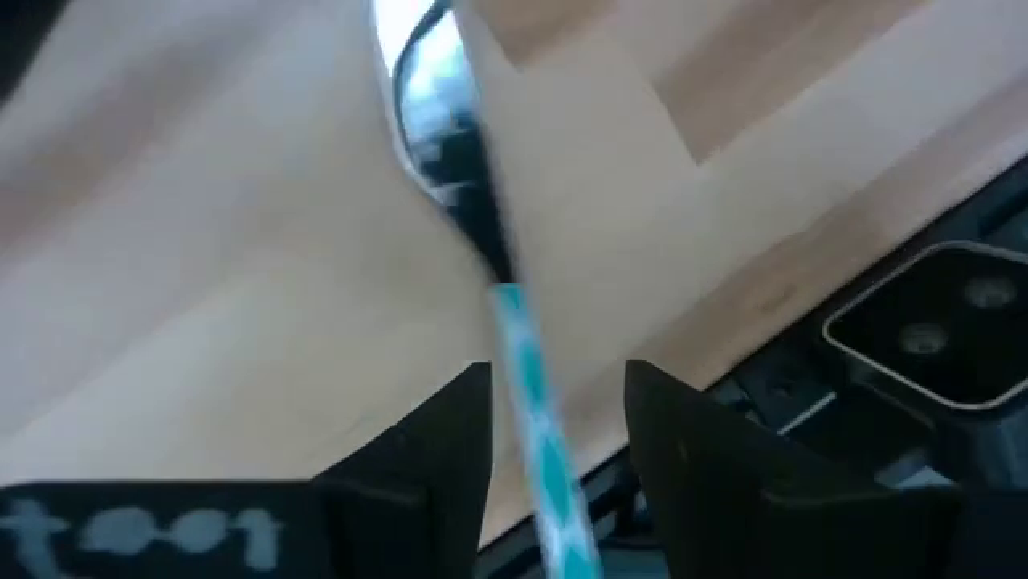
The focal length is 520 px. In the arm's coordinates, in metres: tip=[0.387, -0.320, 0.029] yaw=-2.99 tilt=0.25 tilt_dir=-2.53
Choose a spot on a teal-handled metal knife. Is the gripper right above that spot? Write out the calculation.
Teal-handled metal knife: pixel (527, 364)
Going straight down, the gripper lands at: (542, 356)
Offset right in the picture ≈ -0.004 m
Offset up in the picture ≈ -0.001 m
Picture right, in the arm's axes = (cos(yaw), sin(yaw)) = (cos(-2.99), sin(-2.99)) = (-0.989, -0.151)
Picture up, in the arm's axes = (-sin(yaw), cos(yaw)) = (0.151, -0.989)
Move = offset right × picture right + offset up × picture up = -0.004 × (-0.989, -0.151) + (-0.001) × (0.151, -0.989) = (0.004, 0.002) m
Target = tip + move = (0.387, -0.320) + (0.004, 0.002) = (0.391, -0.318) m
Distance to move = √(0.004² + 0.002²) = 0.004 m
Lined up (within 0.02 m)? 0.004 < 0.02, so yes
